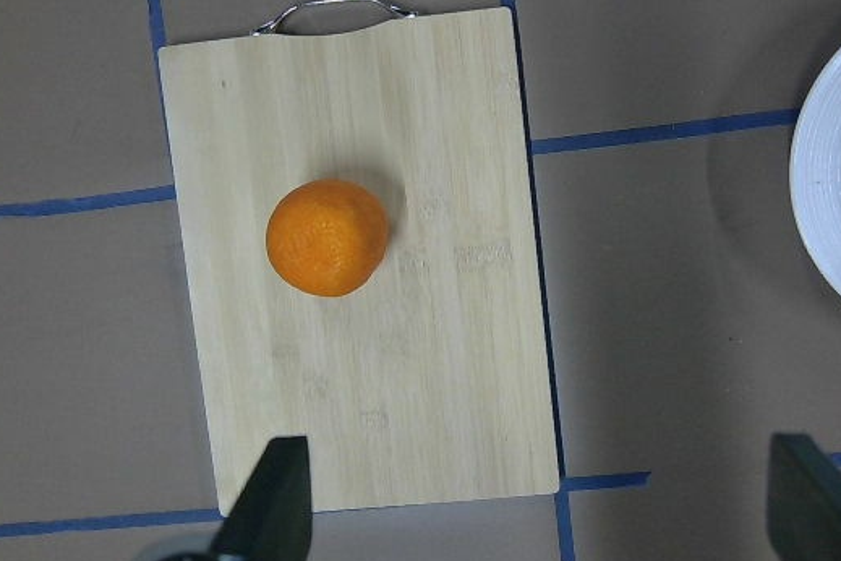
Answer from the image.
Still short of the orange at <328, 229> after the jaws advance 14 centimetres straight ahead? Yes or no? yes
Still short of the bamboo cutting board at <414, 376> after the jaws advance 10 centimetres straight ahead? Yes or no? yes
My fingers vs the bamboo cutting board at <414, 376>: how far apart, left to right? Tell me briefly. 5.7 centimetres to the left, roughly.
Is the arm lined up on the orange at <328, 229>, give or take 4 centimetres? Yes or no? no
